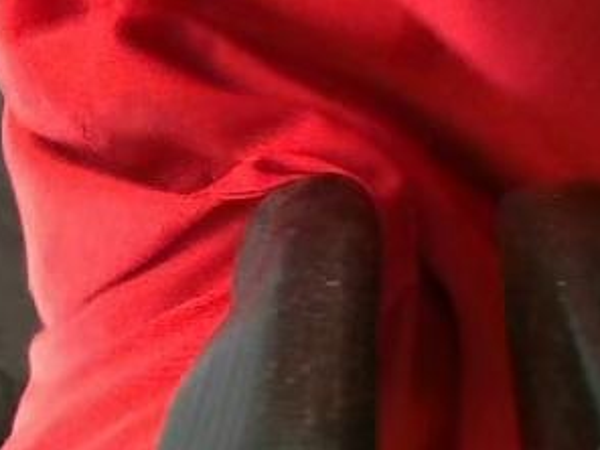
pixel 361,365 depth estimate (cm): 6.3
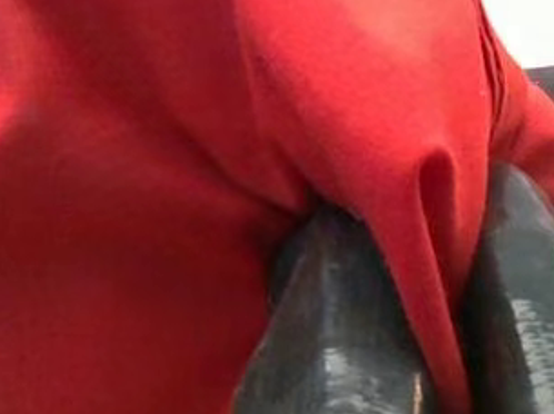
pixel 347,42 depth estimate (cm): 7.0
